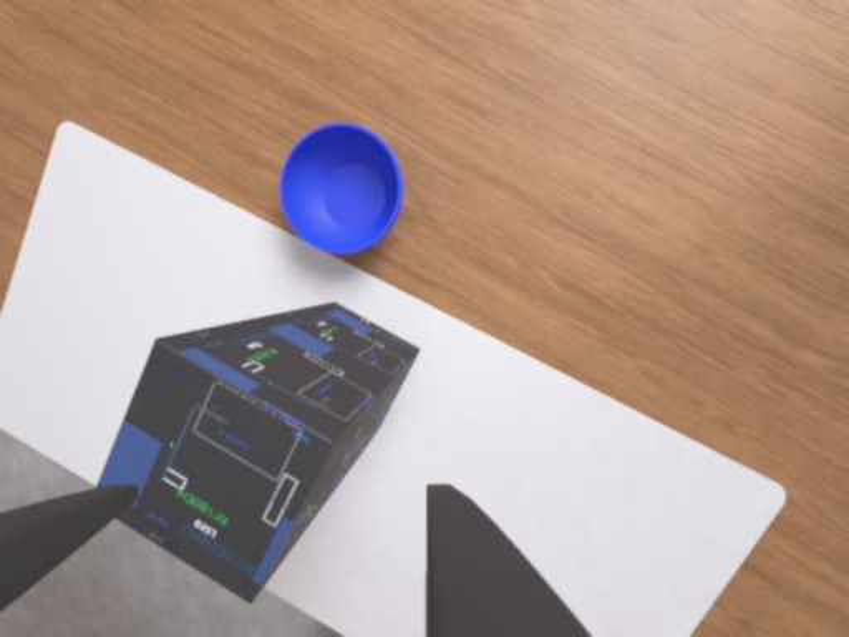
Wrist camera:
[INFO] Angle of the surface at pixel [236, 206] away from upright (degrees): 89
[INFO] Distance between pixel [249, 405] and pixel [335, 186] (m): 0.24
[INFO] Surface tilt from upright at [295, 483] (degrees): 90
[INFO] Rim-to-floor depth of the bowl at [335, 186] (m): 0.03
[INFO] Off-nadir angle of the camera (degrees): 11
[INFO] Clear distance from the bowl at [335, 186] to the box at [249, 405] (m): 0.04
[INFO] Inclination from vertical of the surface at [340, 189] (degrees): 90
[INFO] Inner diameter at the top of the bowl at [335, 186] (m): 0.09
